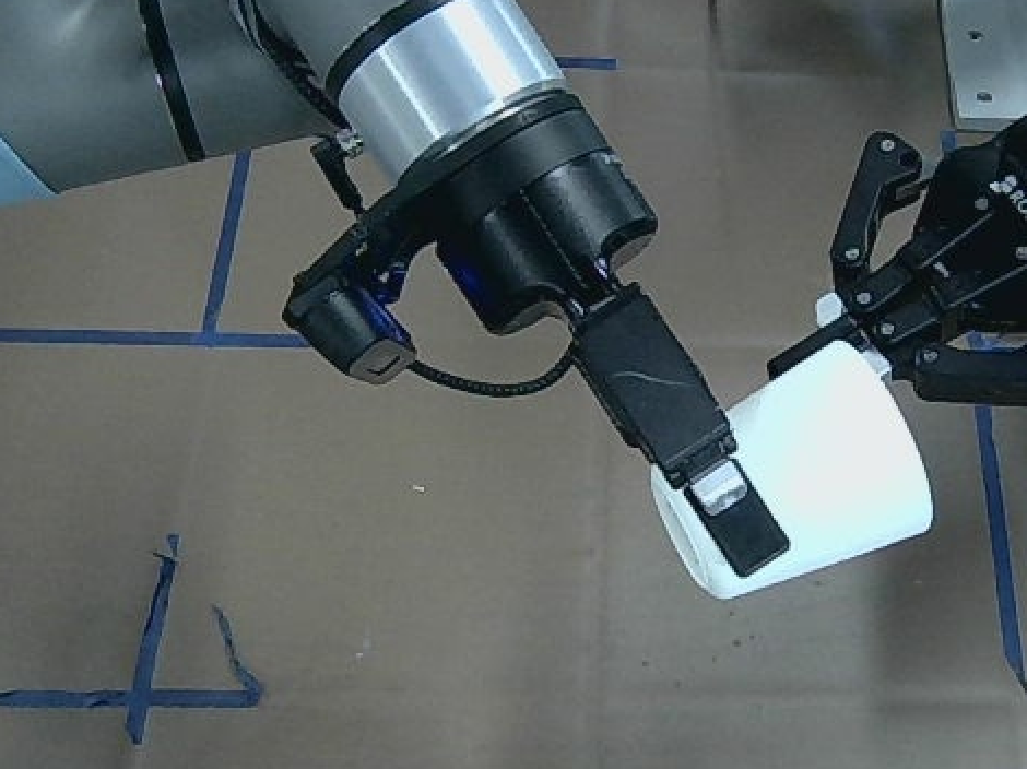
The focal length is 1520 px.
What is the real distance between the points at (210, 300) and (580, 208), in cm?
53.0
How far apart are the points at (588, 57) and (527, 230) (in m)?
0.61
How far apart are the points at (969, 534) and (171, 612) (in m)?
0.47
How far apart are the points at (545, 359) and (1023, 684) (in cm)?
35.7
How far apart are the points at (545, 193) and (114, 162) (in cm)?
21.3
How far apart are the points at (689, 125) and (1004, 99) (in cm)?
22.5
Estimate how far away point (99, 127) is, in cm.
60.5
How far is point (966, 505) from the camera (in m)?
0.93
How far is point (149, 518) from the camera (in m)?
0.90
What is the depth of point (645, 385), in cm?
49.4
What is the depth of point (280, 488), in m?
0.91
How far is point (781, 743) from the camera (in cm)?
84.4
